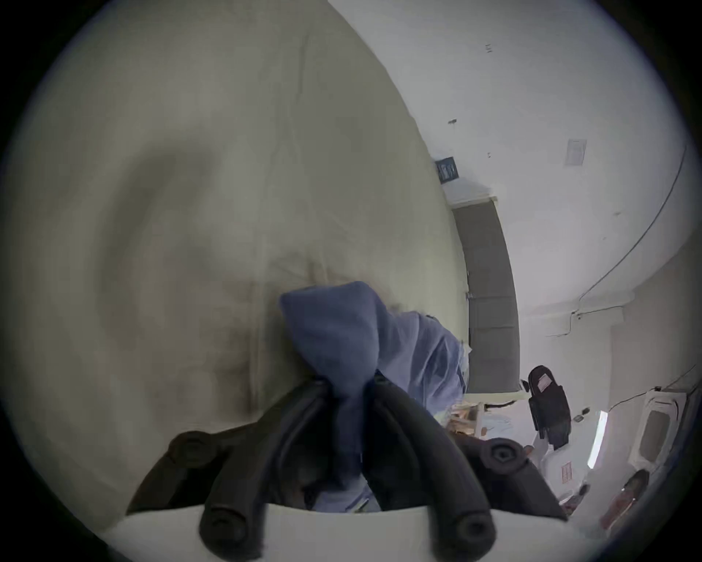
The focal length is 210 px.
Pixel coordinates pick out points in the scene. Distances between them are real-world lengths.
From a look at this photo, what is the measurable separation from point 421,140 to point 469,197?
0.638 m

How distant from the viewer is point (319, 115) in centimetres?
14.3

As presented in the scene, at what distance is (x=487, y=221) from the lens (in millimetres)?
1051

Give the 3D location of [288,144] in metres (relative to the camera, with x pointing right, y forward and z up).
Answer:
(-0.042, 0.114, 0.091)

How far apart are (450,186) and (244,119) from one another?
1.358 m

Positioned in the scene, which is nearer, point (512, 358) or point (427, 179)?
point (427, 179)

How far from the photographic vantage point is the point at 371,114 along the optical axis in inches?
10.11

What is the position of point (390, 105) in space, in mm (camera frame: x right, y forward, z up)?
(97, 388, 437)

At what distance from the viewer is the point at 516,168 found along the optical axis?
85.8 cm

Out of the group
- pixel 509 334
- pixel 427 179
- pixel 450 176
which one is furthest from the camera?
pixel 450 176

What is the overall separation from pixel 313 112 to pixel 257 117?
6.7cm

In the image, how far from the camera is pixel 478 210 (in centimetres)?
110.1

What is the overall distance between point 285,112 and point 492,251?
47.61 inches

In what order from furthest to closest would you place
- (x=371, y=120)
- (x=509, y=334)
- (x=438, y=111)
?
(x=509, y=334)
(x=438, y=111)
(x=371, y=120)

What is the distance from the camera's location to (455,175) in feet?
3.442

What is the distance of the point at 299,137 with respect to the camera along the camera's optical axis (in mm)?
123

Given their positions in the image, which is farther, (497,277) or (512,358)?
(497,277)

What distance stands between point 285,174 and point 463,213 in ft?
4.365

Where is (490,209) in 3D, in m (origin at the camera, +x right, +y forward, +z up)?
(0.872, 1.068, 0.456)

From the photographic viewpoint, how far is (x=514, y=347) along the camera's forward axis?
771mm

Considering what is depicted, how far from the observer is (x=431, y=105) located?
678mm

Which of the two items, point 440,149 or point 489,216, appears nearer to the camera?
point 440,149

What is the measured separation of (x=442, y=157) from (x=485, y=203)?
423 mm
